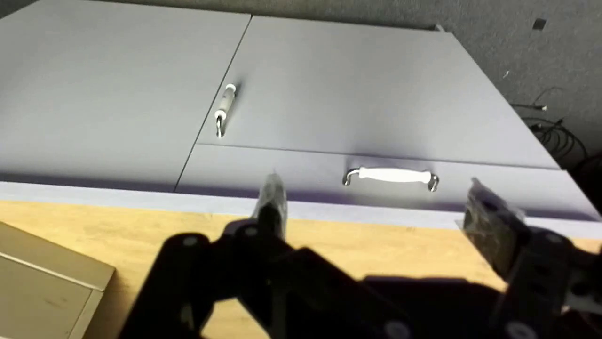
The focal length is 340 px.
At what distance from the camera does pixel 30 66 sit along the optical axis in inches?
24.51

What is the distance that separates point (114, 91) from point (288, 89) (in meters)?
0.301

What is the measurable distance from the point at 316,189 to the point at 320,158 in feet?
0.210

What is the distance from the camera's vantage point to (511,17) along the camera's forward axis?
1.061 m

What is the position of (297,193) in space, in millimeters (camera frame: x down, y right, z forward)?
(29, -7, 453)

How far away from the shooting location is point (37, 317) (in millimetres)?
396

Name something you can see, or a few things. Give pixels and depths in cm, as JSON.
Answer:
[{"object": "cabinet", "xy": [43, 297], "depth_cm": 40.7}, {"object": "door handle", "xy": [225, 104], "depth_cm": 55.1}, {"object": "white handle", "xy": [395, 174], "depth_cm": 47.4}]

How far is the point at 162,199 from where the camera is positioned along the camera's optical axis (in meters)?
0.394

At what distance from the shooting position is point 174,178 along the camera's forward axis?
1.487 feet

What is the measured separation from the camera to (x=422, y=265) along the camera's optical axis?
0.461 m

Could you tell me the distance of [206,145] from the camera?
50.5cm

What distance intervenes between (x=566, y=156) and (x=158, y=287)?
1713 millimetres

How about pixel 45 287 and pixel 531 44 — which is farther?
pixel 531 44

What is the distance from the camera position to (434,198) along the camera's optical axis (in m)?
0.469

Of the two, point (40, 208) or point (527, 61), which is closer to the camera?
point (40, 208)

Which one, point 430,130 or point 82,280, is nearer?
point 82,280

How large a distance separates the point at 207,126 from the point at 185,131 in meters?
0.033

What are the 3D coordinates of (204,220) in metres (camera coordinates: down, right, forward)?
(0.057, -0.113, 0.399)
